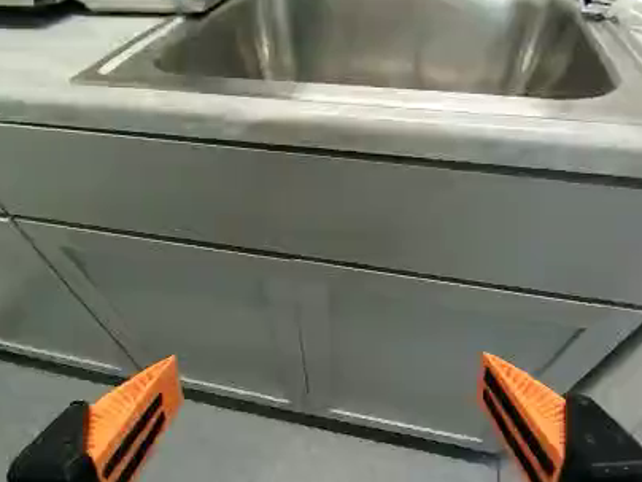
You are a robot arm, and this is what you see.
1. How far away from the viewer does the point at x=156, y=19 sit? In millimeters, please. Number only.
593
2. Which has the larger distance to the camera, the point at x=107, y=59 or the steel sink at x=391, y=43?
steel sink at x=391, y=43
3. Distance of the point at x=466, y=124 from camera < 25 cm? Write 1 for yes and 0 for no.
0
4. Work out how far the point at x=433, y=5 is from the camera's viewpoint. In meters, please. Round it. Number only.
0.69
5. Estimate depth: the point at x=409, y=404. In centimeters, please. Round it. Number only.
76
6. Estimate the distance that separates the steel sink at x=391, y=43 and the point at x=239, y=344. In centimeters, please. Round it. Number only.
64
